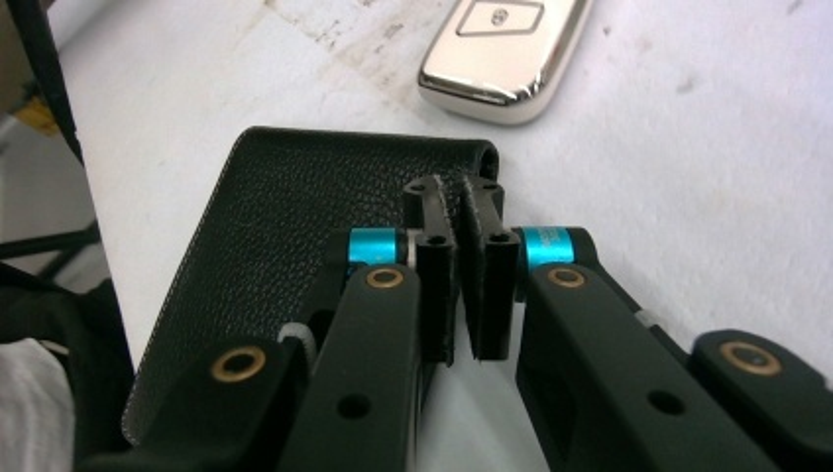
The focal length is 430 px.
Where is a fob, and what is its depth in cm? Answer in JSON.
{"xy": [505, 54], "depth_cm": 11.9}
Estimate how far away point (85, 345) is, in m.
0.260
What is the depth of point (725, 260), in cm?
9.3
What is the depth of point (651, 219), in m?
0.103
